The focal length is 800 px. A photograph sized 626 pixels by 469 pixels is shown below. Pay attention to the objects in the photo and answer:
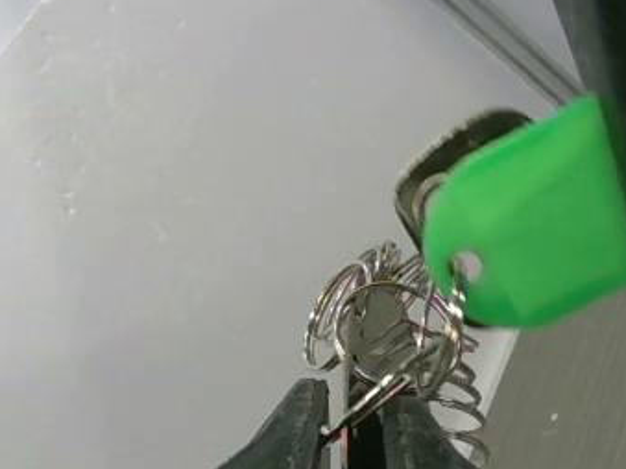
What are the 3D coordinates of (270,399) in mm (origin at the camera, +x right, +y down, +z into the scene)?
(-40, 159, 760)

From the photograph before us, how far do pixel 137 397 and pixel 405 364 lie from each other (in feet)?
2.008

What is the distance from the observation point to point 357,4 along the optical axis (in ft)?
2.912

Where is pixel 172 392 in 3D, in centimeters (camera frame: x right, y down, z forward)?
(-12.6, 14.4, 72.2)

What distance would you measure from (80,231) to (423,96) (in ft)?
1.334

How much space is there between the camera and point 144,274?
734 mm

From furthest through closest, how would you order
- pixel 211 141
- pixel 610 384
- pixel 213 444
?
pixel 211 141
pixel 213 444
pixel 610 384

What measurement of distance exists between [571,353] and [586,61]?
711 mm

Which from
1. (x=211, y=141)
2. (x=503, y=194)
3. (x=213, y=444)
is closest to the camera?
(x=503, y=194)

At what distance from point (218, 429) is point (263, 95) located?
331mm

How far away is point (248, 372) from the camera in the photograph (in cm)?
75.6

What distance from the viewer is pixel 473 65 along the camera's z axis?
3.094 ft

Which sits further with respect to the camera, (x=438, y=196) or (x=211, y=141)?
(x=211, y=141)

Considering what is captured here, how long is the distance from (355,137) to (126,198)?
0.253 m

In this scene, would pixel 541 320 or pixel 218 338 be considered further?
pixel 218 338

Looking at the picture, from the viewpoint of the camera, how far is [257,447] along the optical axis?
0.104 m

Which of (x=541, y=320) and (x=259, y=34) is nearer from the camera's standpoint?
(x=541, y=320)

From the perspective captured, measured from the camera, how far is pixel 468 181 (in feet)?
0.298

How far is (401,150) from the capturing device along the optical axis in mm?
878

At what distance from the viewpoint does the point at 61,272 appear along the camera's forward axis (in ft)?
2.309

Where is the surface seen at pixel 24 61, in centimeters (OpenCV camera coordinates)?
(-24.9, -14.9, 72.4)

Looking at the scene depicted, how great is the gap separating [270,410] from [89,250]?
0.732ft

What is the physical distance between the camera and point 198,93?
0.789 metres
